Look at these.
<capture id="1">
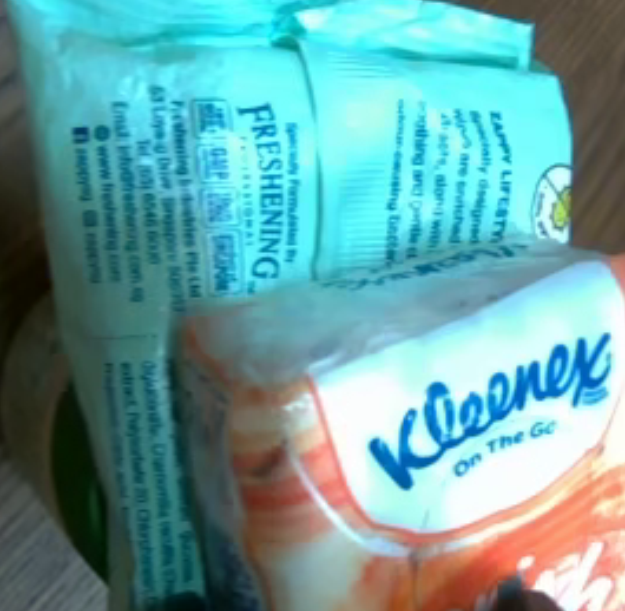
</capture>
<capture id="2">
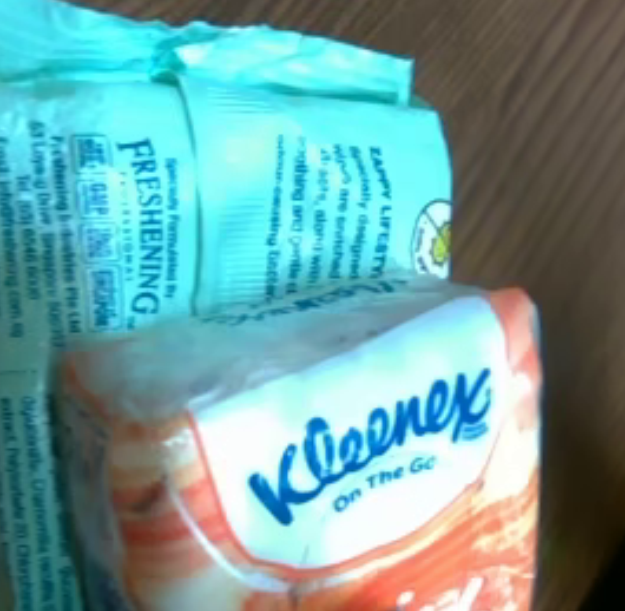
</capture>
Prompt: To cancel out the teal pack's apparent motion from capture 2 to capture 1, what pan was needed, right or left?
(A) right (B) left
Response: (A)

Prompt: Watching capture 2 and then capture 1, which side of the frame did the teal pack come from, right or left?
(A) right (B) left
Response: (B)

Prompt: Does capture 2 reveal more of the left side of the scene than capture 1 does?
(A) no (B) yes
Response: (A)

